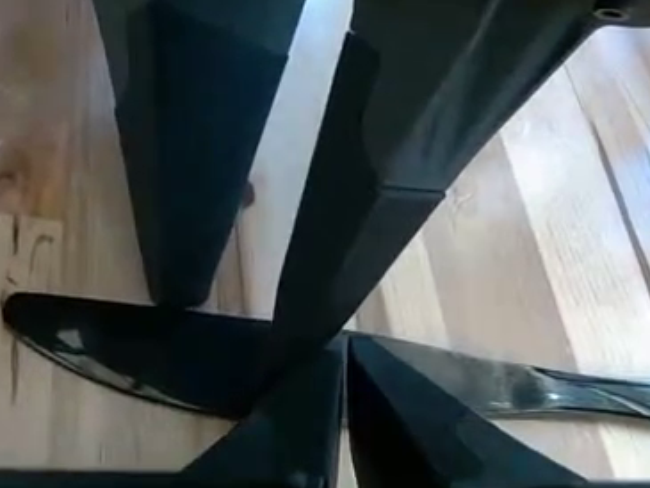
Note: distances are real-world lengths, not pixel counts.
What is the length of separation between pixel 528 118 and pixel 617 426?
0.364 ft

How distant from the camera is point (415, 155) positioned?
0.076 meters

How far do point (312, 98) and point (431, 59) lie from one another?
103 mm

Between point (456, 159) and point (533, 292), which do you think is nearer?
point (456, 159)

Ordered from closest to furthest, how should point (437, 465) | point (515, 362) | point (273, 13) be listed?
point (437, 465)
point (273, 13)
point (515, 362)

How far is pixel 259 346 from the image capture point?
0.117 metres

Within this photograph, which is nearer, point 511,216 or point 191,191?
point 191,191

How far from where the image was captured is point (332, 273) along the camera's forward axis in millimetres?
90

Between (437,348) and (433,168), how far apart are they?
0.247 ft

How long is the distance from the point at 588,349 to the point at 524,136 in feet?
0.259

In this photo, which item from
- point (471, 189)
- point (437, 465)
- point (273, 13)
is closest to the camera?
point (437, 465)

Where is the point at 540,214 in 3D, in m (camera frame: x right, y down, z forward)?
(0.071, -0.010, 0.196)

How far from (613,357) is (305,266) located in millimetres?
127

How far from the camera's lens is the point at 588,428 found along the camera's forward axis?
0.512 ft

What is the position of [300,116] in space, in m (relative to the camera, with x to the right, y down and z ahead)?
(-0.007, -0.035, 0.162)

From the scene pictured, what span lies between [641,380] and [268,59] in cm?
15.3

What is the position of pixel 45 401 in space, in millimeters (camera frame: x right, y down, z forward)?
(-50, 28, 99)

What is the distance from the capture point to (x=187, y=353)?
112 mm

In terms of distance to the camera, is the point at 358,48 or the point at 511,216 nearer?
the point at 358,48

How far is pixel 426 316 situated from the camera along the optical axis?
0.151 metres

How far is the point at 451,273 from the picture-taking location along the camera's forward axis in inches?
6.41

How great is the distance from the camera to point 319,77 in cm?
17.4

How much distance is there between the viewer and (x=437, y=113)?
0.071 m
